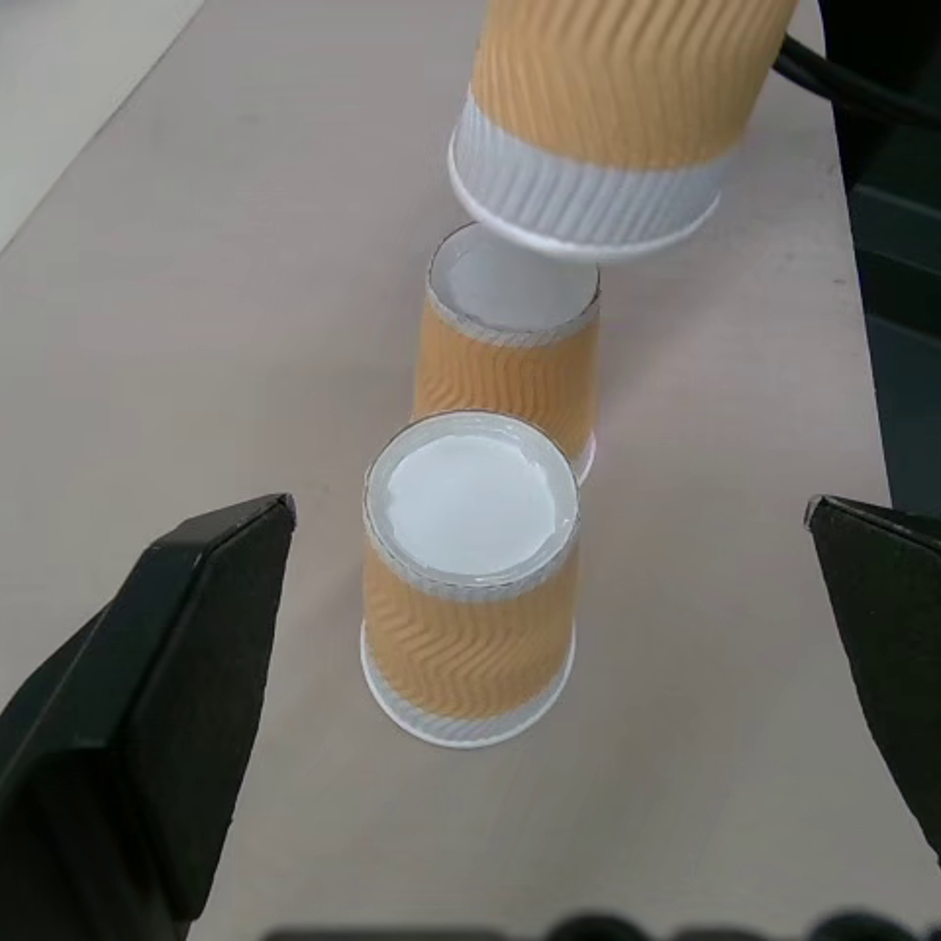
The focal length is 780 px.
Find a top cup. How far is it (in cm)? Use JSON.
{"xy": [606, 112], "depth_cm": 14.8}
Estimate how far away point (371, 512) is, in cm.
18.6
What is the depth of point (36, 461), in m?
0.285
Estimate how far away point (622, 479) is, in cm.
29.7
